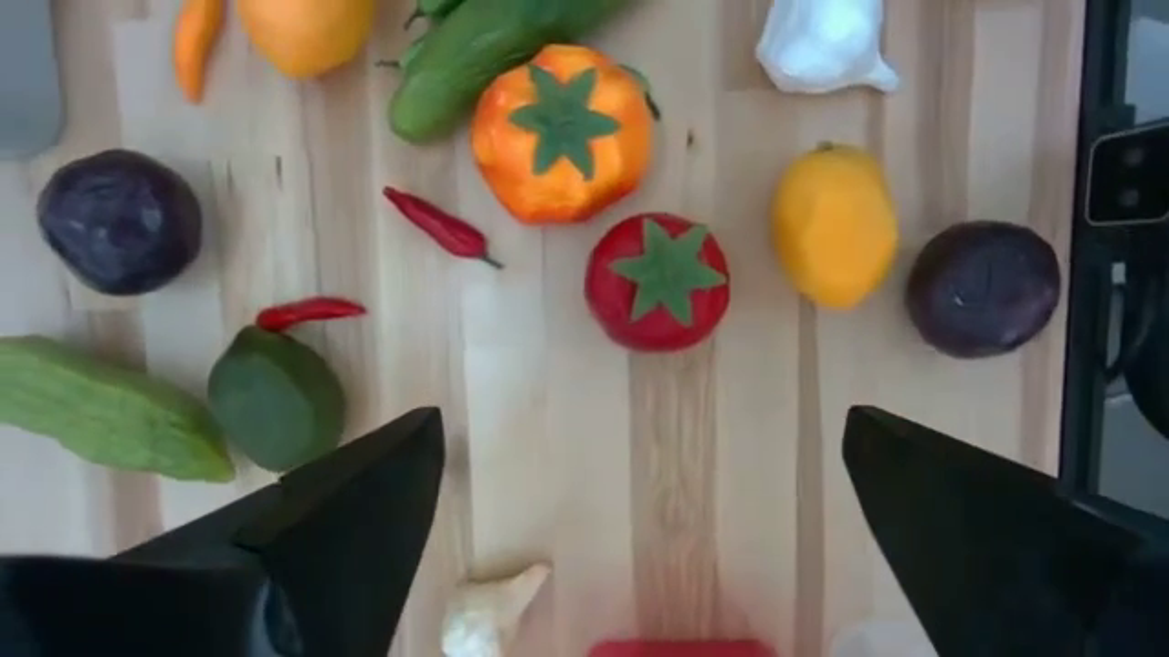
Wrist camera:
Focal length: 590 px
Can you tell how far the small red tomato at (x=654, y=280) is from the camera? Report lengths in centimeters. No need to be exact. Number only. 25
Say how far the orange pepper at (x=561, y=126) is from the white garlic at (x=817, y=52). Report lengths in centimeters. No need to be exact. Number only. 12
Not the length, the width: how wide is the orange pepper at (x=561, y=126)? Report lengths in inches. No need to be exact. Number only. 3
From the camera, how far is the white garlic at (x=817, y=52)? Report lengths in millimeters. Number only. 252
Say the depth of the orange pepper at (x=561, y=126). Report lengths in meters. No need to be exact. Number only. 0.25
